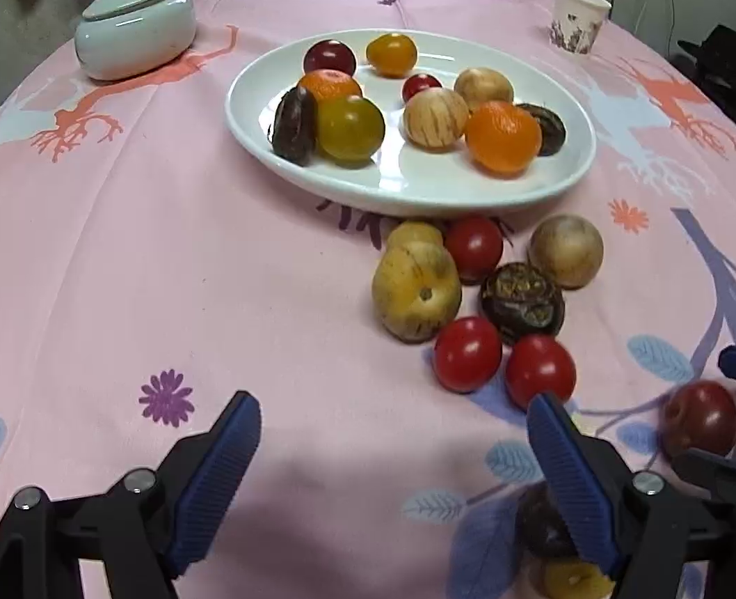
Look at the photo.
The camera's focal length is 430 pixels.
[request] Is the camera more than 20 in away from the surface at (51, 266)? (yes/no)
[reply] no
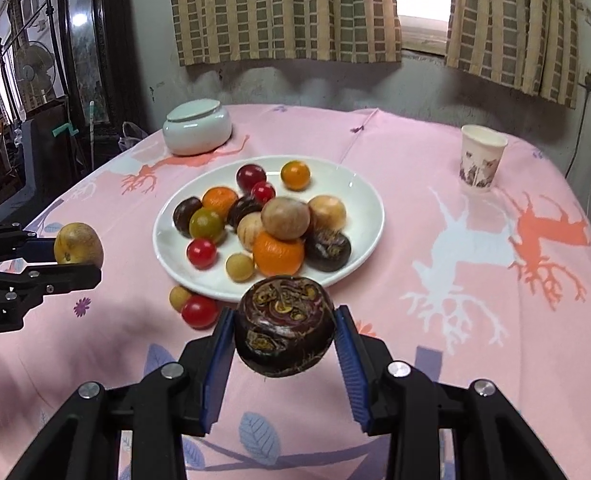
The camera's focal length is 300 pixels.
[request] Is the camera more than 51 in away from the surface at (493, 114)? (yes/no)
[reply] no
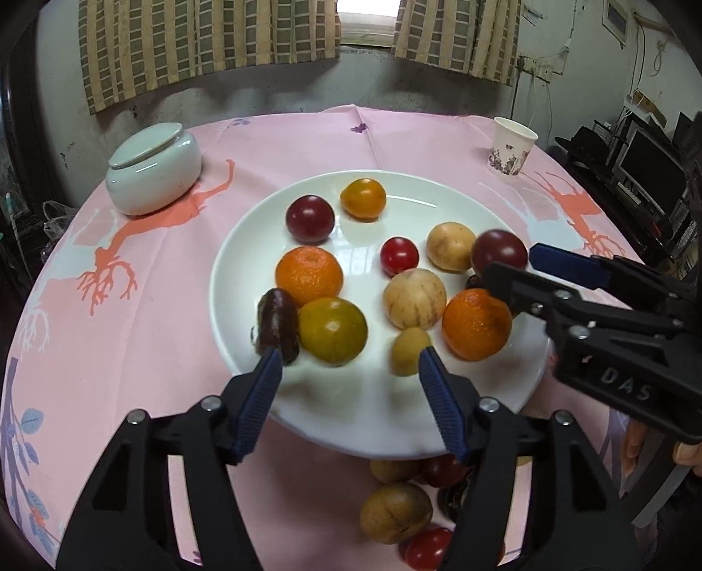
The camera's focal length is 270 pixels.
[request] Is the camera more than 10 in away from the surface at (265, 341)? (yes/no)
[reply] no
